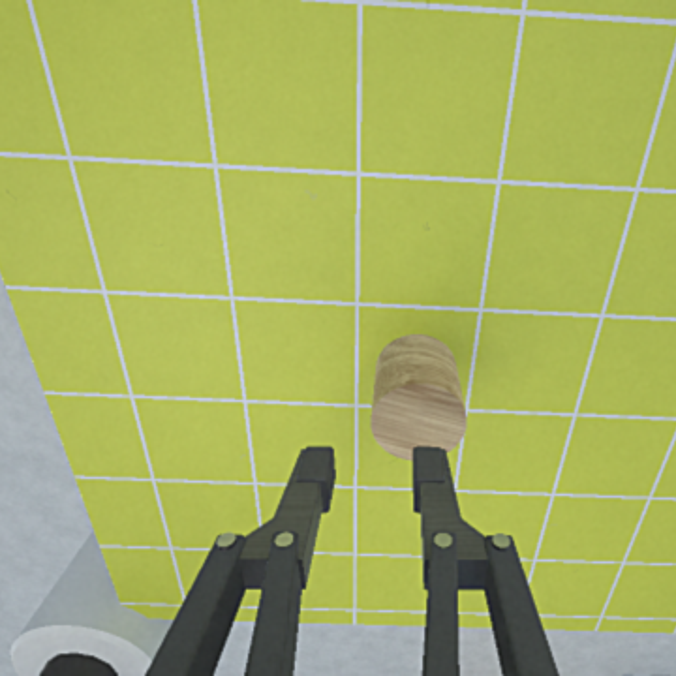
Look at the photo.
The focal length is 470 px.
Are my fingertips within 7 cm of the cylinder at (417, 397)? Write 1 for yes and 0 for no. 1
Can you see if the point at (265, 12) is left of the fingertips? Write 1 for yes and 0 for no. 1
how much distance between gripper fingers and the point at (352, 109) 12.5 cm
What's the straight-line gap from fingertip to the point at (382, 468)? 8.9 cm
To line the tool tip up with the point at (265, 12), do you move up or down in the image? up
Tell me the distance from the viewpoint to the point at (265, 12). 15.5 cm
